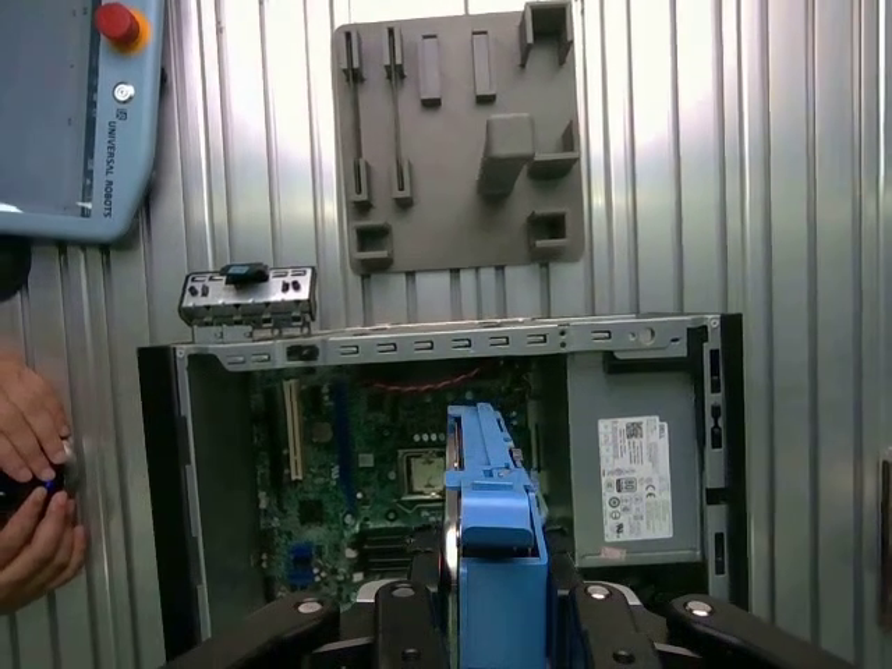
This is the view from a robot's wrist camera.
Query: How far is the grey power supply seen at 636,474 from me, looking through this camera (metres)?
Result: around 0.340 m
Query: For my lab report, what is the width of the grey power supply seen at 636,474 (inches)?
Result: around 3.0 in
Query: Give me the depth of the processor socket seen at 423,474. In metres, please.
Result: around 0.482 m
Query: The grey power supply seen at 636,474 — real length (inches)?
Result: around 4.7 in
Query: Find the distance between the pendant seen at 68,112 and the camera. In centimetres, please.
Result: around 46.0 cm
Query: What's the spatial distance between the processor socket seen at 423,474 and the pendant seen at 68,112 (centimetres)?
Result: around 43.0 cm
